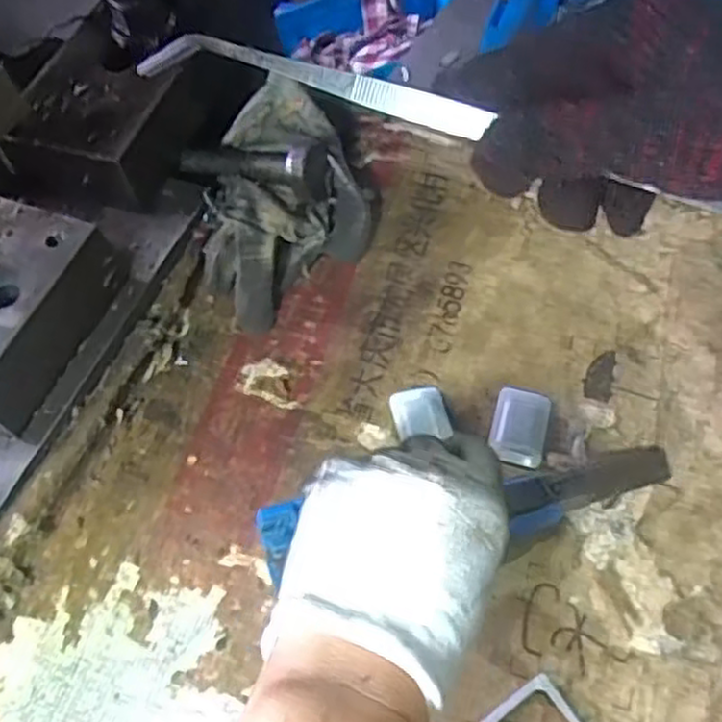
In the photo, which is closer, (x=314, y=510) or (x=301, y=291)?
(x=314, y=510)

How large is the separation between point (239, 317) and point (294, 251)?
0.05 meters

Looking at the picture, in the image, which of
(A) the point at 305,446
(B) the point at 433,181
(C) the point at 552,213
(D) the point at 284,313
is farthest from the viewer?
(B) the point at 433,181

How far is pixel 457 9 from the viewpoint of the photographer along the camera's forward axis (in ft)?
2.98

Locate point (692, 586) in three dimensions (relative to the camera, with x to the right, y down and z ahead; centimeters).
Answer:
(14.6, 9.9, 31.5)

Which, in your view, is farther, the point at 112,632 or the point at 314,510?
the point at 112,632

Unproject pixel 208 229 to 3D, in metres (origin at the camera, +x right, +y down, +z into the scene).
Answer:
(-0.086, -0.074, 0.407)

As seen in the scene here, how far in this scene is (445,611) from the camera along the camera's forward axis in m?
0.23

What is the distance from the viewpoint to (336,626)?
0.22 m

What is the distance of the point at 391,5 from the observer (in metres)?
1.51

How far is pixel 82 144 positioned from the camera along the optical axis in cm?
37.7

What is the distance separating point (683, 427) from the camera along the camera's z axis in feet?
1.16

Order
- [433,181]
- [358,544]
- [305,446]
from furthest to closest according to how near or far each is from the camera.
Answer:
[433,181] > [305,446] > [358,544]

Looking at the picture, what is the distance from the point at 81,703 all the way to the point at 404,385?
20.2 cm

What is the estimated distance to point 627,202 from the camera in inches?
11.61

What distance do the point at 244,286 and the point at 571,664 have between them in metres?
0.24

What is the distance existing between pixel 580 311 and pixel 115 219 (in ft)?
0.85

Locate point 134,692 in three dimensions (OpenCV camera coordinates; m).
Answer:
(-0.096, 0.140, 0.304)

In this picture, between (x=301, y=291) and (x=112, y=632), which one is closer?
(x=112, y=632)

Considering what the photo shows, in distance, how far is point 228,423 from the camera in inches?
14.24

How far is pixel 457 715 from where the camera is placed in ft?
0.96

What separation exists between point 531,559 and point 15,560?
0.760 feet

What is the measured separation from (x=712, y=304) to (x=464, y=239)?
0.14 metres
